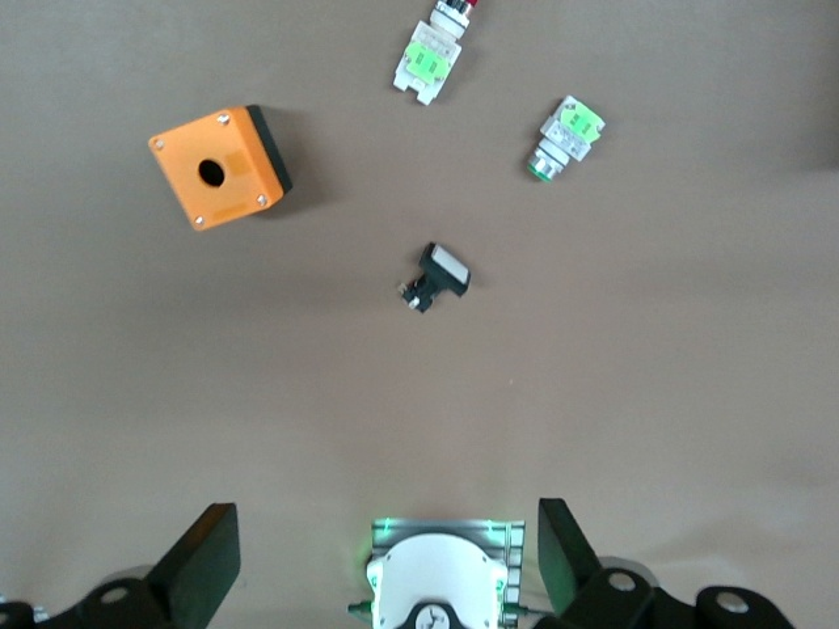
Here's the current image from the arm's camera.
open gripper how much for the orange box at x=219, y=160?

9.0 cm.

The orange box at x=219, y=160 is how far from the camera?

38.5 cm.

